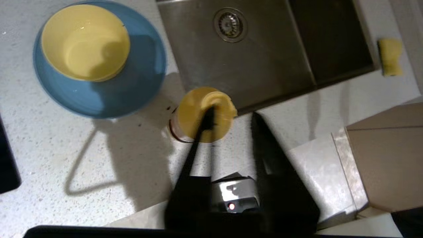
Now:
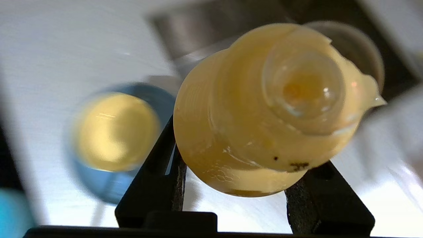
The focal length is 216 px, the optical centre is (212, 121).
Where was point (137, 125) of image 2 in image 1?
[104, 43]
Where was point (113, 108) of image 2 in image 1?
[80, 19]
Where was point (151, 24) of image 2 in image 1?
out of view
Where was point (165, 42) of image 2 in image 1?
out of view
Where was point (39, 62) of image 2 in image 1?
out of view
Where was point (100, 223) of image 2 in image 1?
[56, 130]
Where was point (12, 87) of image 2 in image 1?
out of view
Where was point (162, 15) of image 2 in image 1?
out of view
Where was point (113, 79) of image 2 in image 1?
out of view
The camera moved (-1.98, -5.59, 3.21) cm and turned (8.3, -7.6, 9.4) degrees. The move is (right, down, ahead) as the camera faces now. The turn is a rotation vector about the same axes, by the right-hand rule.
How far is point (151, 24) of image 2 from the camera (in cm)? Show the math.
Match in image 1: out of view, so can't triangulate
Estimated depth ≈ 43.6 cm
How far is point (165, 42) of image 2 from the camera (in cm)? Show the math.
Match in image 1: out of view, so can't triangulate
Estimated depth ≈ 43.1 cm
